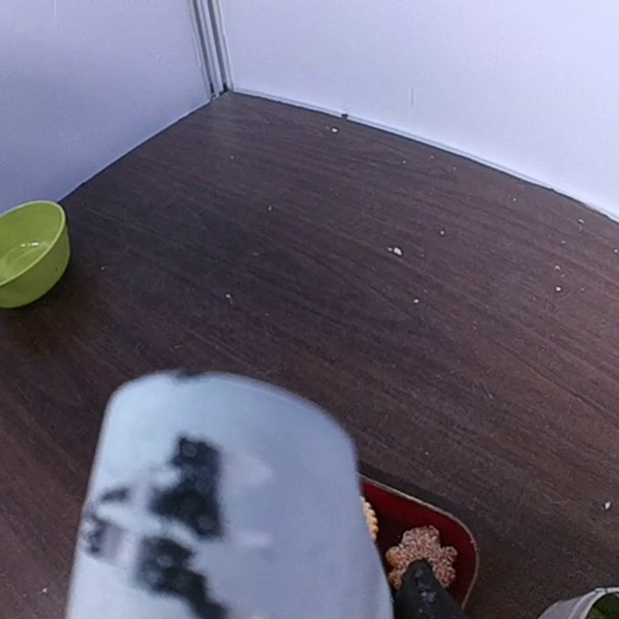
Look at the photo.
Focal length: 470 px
Horizontally in the image, which side of the lime-green round bowl at (16, 258) is the gripper on?
Right.
Lateral alignment with the red tray at (400, 512): which direction should the gripper move?
Right.
Depth from the camera, the flower-shaped cookie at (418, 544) as reference: is the lime-green round bowl at (16, 258) farther or closer?
Farther.
To be centred horizontally in the shot, must the flower-shaped cookie move to the right or to the left?
Left.
Is a 7 cm forward movement of the gripper going to undershoot the red tray at (400, 512) with the fingertips?
Yes.
To drag the red tray at (400, 512) across to the lime-green round bowl at (16, 258), does it go up or down in the image?
Up.
